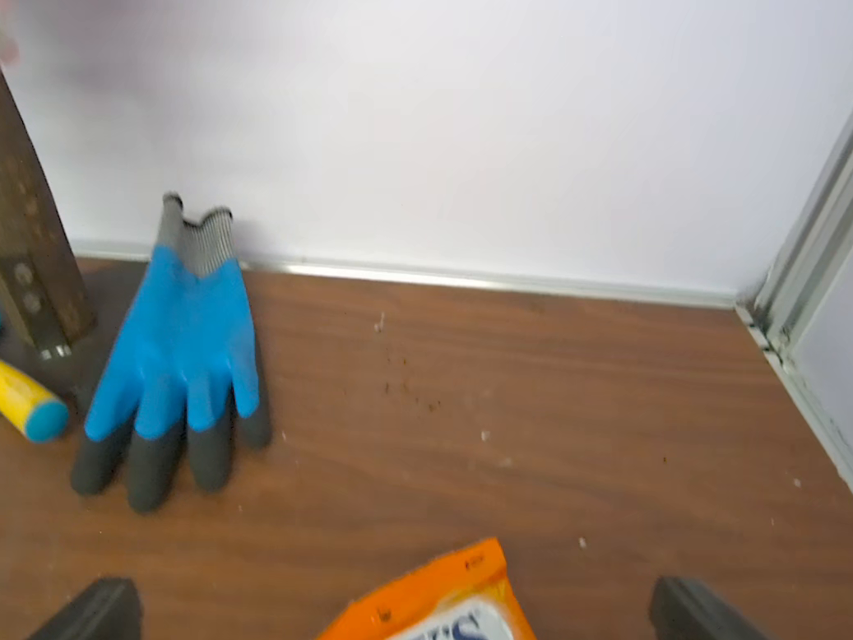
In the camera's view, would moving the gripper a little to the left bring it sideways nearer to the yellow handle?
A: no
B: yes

B

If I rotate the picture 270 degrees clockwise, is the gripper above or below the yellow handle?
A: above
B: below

A

